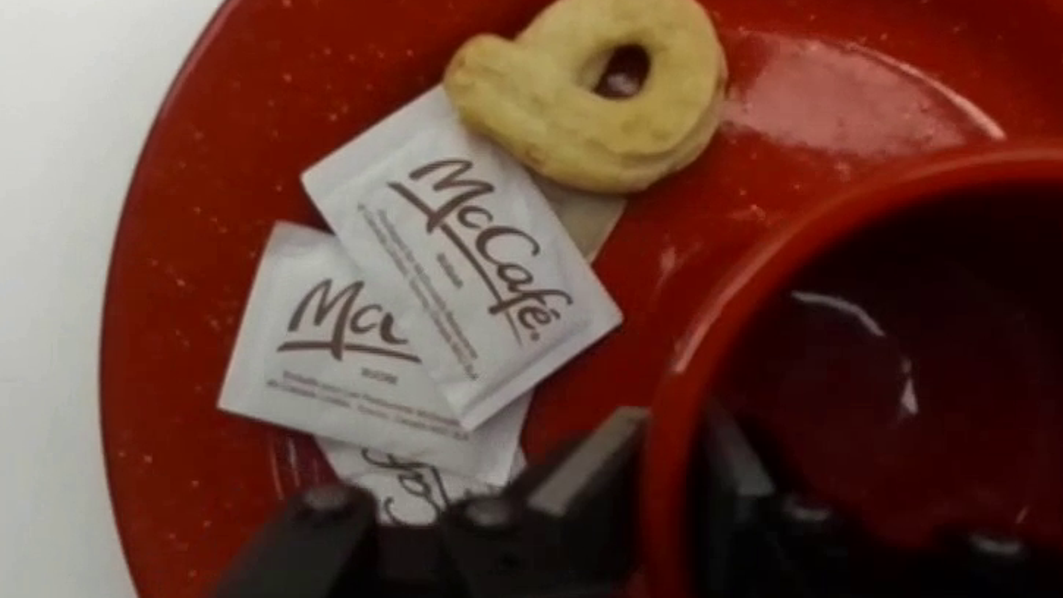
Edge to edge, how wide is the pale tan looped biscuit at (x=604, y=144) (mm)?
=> About 47 mm, judging by the image.
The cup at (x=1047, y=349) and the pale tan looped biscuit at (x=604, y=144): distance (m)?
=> Around 0.092 m, point to point.
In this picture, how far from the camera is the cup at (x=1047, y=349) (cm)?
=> It's about 20.1 cm away.
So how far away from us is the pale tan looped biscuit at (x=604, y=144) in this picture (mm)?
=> Its depth is about 214 mm.
